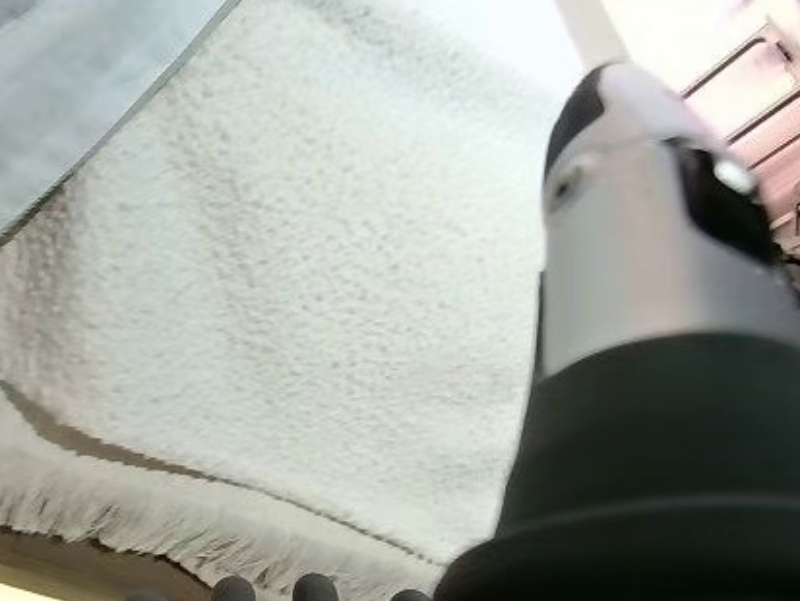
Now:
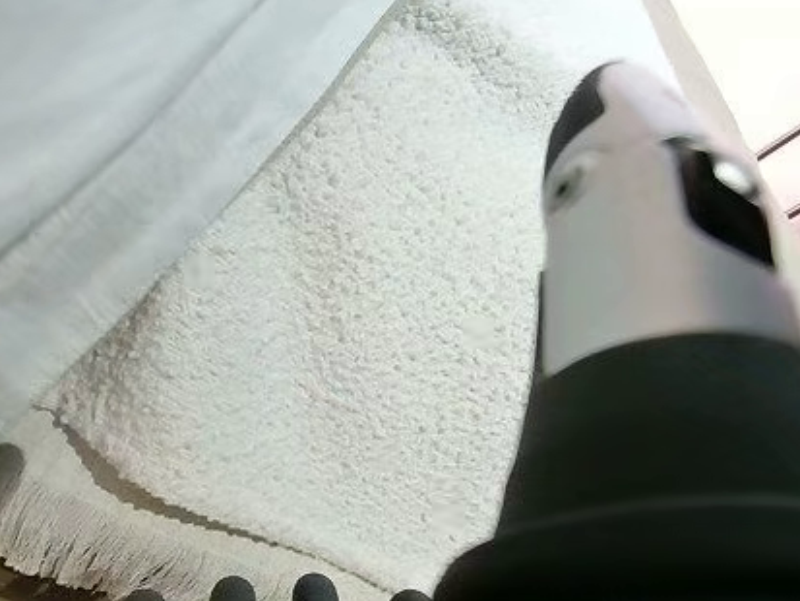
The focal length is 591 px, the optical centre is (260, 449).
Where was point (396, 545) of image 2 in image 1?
[324, 472]
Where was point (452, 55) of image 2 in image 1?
[324, 16]
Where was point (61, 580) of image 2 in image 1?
[16, 526]
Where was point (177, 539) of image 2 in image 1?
[121, 481]
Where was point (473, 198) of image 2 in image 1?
[359, 147]
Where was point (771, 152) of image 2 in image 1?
[691, 94]
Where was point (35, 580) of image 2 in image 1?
out of view
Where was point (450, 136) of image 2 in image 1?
[330, 91]
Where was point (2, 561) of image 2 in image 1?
out of view
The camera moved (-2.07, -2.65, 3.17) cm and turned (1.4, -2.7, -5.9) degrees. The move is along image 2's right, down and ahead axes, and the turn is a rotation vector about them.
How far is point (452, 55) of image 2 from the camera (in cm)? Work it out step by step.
Same point in image 1: (324, 16)
Lens distortion: small
Without the rotation = (324, 16) rotated by (-1.4, 2.7, 5.9) degrees = (394, 45)
Disparity in x = 394 - 452 = -58 px
Pixels from centre = 394 - 260 = 134 px
Depth = (focal length * move right - pixels from centre * move ahead) / disparity = (591 * (-2.07) - 134 * 3.17) / (-58) = (-1223.37 - 424.78) / (-58) = -1648.15 / (-58) = 28.4 cm
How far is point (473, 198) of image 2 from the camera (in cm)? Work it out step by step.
Same point in image 1: (359, 147)
Lens distortion: small
Without the rotation = (359, 147) rotated by (-1.4, 2.7, 5.9) degrees = (416, 175)
Disparity in x = 416 - 473 = -57 px
Pixels from centre = 416 - 260 = 156 px
Depth = (focal length * move right - pixels from centre * move ahead) / disparity = (591 * (-2.07) - 156 * 3.17) / (-57) = (-1223.37 - 494.52) / (-57) = -1717.89 / (-57) = 30.1 cm
